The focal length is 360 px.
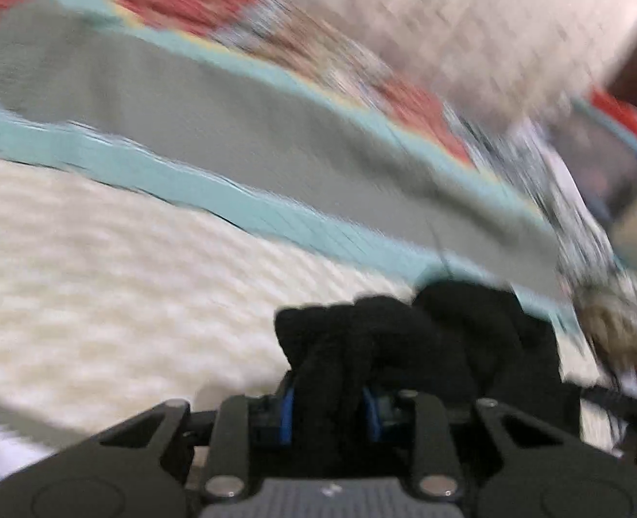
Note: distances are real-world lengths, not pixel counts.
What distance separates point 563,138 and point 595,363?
3.448 ft

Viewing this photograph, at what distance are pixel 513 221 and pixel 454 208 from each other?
0.18 meters

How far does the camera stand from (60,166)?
1.078 feet

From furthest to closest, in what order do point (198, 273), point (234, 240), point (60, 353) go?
point (234, 240), point (198, 273), point (60, 353)

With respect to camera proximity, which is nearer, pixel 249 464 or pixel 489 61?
pixel 249 464

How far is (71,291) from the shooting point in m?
0.24

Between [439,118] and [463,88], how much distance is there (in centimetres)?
37.2

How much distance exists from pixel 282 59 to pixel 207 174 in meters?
0.46

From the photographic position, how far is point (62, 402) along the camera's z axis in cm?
17.7

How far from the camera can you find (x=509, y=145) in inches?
46.81

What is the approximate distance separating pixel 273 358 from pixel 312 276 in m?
0.12

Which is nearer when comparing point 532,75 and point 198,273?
point 198,273

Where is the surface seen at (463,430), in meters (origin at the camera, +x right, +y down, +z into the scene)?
(0.038, 0.045, 0.083)

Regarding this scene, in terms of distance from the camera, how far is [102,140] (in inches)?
15.13

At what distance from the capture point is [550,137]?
4.149 feet

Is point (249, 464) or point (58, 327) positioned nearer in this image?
point (249, 464)

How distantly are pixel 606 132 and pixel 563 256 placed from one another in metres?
0.65

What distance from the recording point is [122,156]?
15.12 inches

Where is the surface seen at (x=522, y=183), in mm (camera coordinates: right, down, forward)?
(661, -263, 1041)

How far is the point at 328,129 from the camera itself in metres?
0.59

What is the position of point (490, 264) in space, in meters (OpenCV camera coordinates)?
(0.329, 0.005, 0.642)

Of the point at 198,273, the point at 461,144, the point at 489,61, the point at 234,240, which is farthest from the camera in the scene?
the point at 489,61

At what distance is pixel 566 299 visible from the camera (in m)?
0.72
